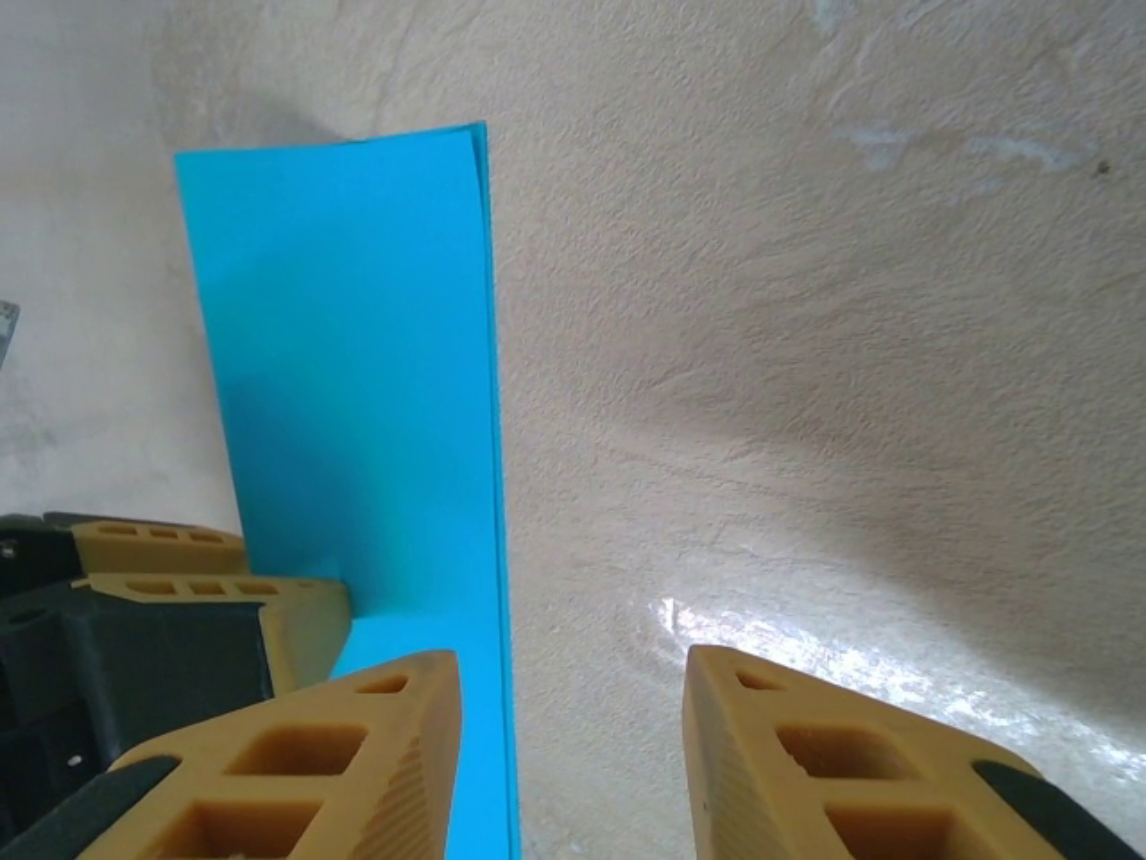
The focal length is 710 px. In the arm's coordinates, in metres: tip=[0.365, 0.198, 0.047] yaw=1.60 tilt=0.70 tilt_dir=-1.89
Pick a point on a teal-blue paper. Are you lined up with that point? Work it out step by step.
Teal-blue paper: at (344, 255)
Going straight down, the gripper lands at: (707, 581)
Gap right in the image ≈ -0.093 m
Gap up in the image ≈ 0.055 m
Image right, in the arm's axes = (cos(yaw), sin(yaw)) = (cos(1.60), sin(1.60)) = (-0.029, 1.000)
Image up, in the arm's axes = (-sin(yaw), cos(yaw)) = (-1.000, -0.029)
Move = gap right * image right + gap up * image up = -0.093 * (-0.029, 1.000) + 0.055 * (-1.000, -0.029) = (-0.052, -0.095) m
Target = tip + move = (0.365, 0.198) + (-0.052, -0.095) = (0.313, 0.103) m
Distance to move = sqrt((-0.052)^2 + (-0.095)^2) = 0.108 m
Lined up (within 0.02 m)? 0.108 >= 0.02, so no
